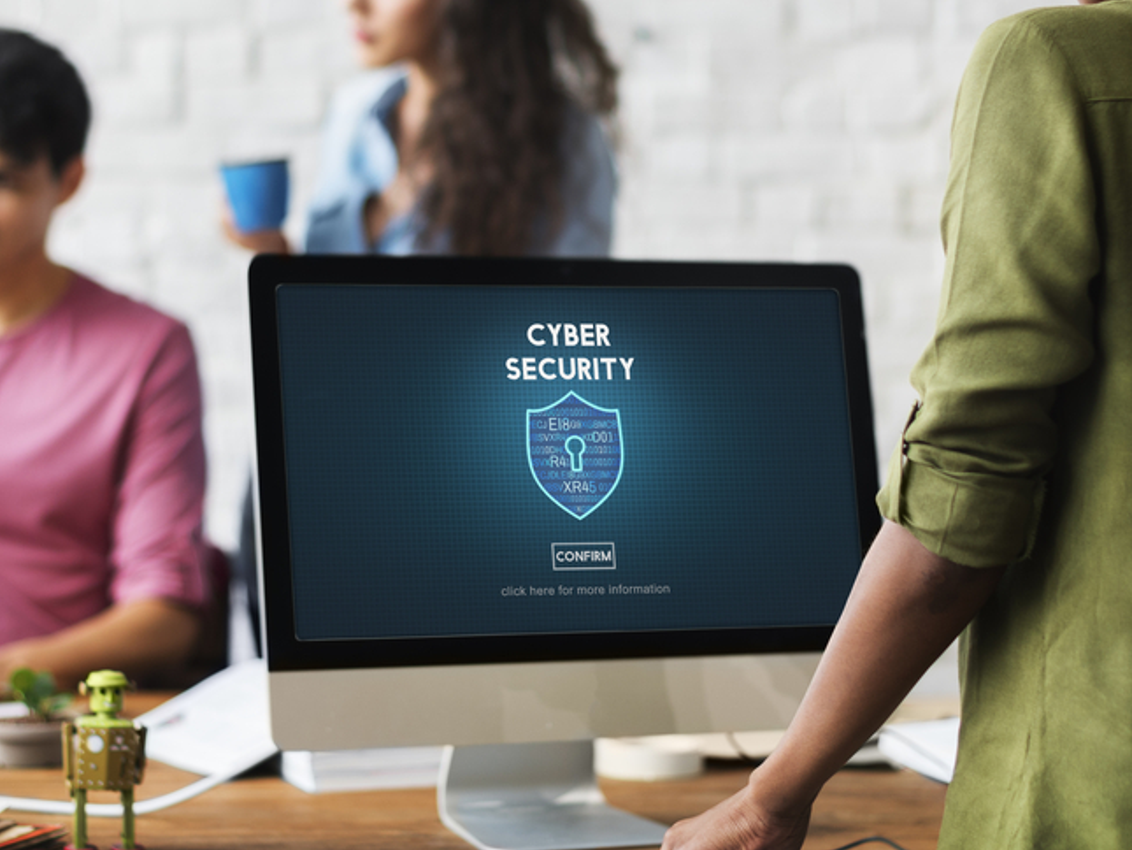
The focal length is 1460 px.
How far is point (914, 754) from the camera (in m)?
1.40
